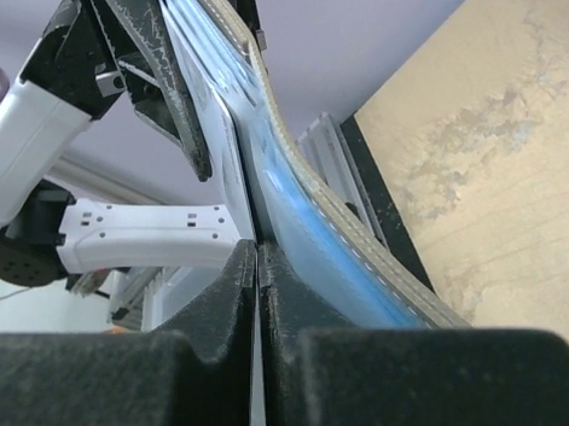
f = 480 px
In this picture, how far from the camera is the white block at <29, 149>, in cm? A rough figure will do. Maybe 34 cm.
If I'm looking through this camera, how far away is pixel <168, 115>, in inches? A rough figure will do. Close to 7 in.
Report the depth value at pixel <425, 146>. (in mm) About 562 mm from the camera.
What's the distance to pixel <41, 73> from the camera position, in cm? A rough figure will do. Maybe 29 cm.
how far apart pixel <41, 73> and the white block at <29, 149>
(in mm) I get 78 mm.
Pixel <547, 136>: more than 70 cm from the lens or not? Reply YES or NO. NO
